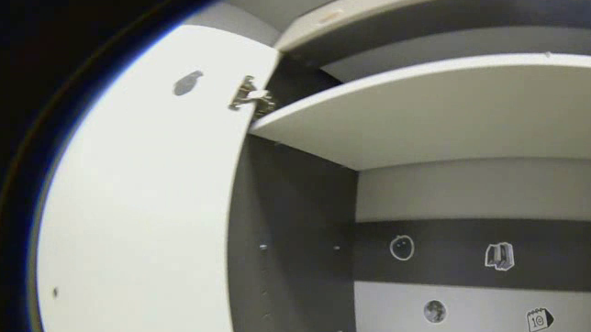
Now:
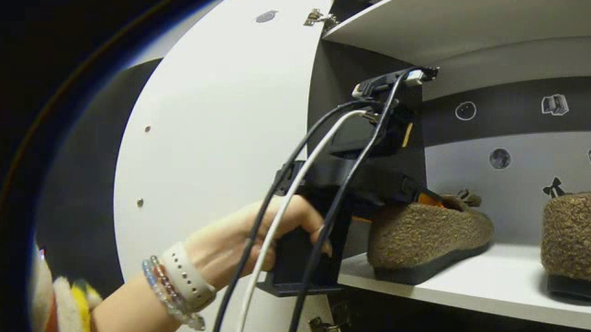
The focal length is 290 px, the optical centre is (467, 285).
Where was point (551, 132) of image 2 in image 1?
[491, 288]
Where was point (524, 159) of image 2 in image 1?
[460, 315]
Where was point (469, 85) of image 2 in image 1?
[411, 212]
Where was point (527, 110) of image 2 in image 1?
[469, 259]
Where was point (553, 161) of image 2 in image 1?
[490, 321]
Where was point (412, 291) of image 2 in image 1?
out of view
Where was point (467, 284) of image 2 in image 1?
out of view
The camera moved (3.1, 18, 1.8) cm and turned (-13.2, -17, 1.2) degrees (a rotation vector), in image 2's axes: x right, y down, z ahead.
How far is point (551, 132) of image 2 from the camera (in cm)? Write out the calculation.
Same point in image 1: (491, 288)
Lens distortion: too large to triangulate
Depth ≈ 39.0 cm
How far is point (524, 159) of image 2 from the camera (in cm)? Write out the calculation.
Same point in image 1: (460, 315)
Lens distortion: too large to triangulate
Depth ≈ 42.9 cm
